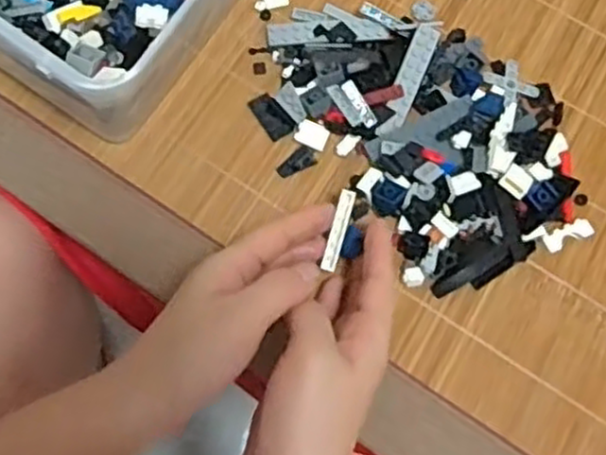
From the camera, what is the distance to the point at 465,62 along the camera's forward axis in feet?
1.618

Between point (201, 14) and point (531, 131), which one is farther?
point (531, 131)

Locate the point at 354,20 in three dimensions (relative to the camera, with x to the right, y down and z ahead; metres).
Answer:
(0.035, -0.141, 0.493)

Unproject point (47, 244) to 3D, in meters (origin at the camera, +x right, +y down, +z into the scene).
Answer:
(-0.162, 0.010, 0.463)

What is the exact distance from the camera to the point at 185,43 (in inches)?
17.02

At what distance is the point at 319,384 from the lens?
13.98 inches

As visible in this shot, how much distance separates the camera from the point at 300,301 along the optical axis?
377mm

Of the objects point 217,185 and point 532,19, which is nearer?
point 217,185

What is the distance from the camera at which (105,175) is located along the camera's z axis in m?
0.457

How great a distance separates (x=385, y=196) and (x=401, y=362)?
0.097 m

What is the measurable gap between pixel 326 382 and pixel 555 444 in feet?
0.554

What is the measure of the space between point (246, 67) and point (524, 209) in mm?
195

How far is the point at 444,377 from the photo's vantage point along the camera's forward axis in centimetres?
45.4

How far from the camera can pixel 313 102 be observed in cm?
46.9

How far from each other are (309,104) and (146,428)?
0.722 ft

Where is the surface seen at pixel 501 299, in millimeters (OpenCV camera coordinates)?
(117, 40, 471)

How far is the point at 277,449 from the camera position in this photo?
35.1 cm

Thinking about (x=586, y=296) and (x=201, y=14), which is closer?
(x=201, y=14)

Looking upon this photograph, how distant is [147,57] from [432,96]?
0.207m

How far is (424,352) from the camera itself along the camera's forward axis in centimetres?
45.6

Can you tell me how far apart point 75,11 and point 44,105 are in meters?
0.082
